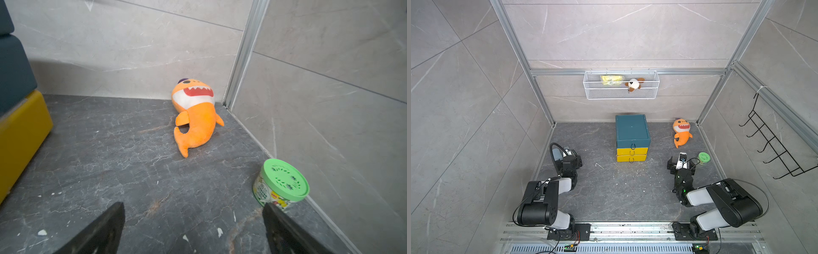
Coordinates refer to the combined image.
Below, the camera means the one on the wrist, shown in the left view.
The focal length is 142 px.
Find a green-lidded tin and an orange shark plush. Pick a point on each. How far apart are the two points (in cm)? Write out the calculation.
Green-lidded tin: at (281, 182), depth ≈ 21.8 cm
Orange shark plush: at (196, 118), depth ≈ 32.6 cm
Gap across the image ≈ 16.3 cm
Depth gap = 32.6 - 21.8 = 10.8 cm
Total distance = √(gap across the image² + depth gap²) = √(16.3² + 10.8²) = 19.6 cm
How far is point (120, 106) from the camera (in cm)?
38.7
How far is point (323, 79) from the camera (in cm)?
31.2
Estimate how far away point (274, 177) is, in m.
0.223
